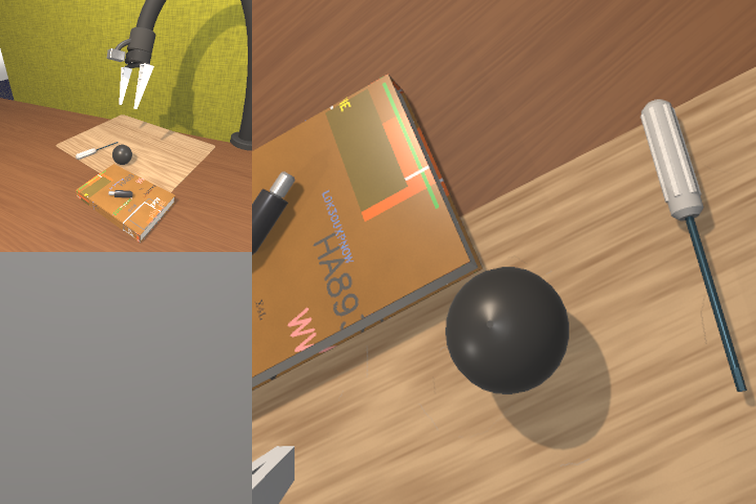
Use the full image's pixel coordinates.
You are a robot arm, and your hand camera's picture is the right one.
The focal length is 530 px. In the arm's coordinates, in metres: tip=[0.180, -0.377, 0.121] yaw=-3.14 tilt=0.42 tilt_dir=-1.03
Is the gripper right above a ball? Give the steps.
Ball: at (508, 330)
Where the gripper would land: (604, 412)
Offset right in the image ≈ -0.034 m
Offset up in the image ≈ 0.034 m
Image right, in the arm's axes = (cos(yaw), sin(yaw)) = (cos(-3.14), sin(-3.14)) = (-1.000, -0.002)
Image up, in the arm's axes = (-sin(yaw), cos(yaw)) = (0.002, -1.000)
Move = offset right × image right + offset up × image up = -0.034 × (-1.000, -0.002) + 0.034 × (0.002, -1.000) = (0.034, -0.034) m
Goal = tip + move = (0.180, -0.377) + (0.034, -0.034) = (0.214, -0.411) m
Distance to move = √(0.034² + (-0.034)²) = 0.048 m
Lined up (within 0.02 m)? 0.048 ≥ 0.02, so no
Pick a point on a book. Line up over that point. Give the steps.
Book: at (311, 262)
Where the gripper would land: (604, 412)
Offset right in the image ≈ -0.153 m
Offset up in the image ≈ 0.072 m
Image right, in the arm's axes = (cos(yaw), sin(yaw)) = (cos(-3.14), sin(-3.14)) = (-1.000, -0.002)
Image up, in the arm's axes = (-sin(yaw), cos(yaw)) = (0.002, -1.000)
Move = offset right × image right + offset up × image up = -0.153 × (-1.000, -0.002) + 0.072 × (0.002, -1.000) = (0.153, -0.072) m
Goal = tip + move = (0.180, -0.377) + (0.153, -0.072) = (0.333, -0.449) m
Distance to move = √(0.153² + (-0.072)²) = 0.169 m
Lined up to begin with (within 0.02 m)? 0.169 ≥ 0.02, so no
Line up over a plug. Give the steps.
Plug: at (260, 218)
Where the gripper would land: (604, 412)
Offset right in the image ≈ -0.179 m
Offset up in the image ≈ 0.094 m
Image right, in the arm's axes = (cos(yaw), sin(yaw)) = (cos(-3.14), sin(-3.14)) = (-1.000, -0.002)
Image up, in the arm's axes = (-sin(yaw), cos(yaw)) = (0.002, -1.000)
Move = offset right × image right + offset up × image up = -0.179 × (-1.000, -0.002) + 0.094 × (0.002, -1.000) = (0.179, -0.094) m
Goal = tip + move = (0.180, -0.377) + (0.179, -0.094) = (0.359, -0.471) m
Distance to move = √(0.179² + (-0.094)²) = 0.202 m
Lined up to begin with (within 0.02 m)? 0.202 ≥ 0.02, so no
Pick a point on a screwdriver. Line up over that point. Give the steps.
Screwdriver: at (684, 203)
Where the gripper would land: (604, 412)
Offset right in the image ≈ 0.042 m
Offset up in the image ≈ 0.096 m
Image right, in the arm's axes = (cos(yaw), sin(yaw)) = (cos(-3.14), sin(-3.14)) = (-1.000, -0.002)
Image up, in the arm's axes = (-sin(yaw), cos(yaw)) = (0.002, -1.000)
Move = offset right × image right + offset up × image up = 0.042 × (-1.000, -0.002) + 0.096 × (0.002, -1.000) = (-0.042, -0.096) m
Goal = tip + move = (0.180, -0.377) + (-0.042, -0.096) = (0.138, -0.473) m
Distance to move = √((-0.042)² + (-0.096)²) = 0.105 m
Lined up to begin with (within 0.02 m)? 0.105 ≥ 0.02, so no
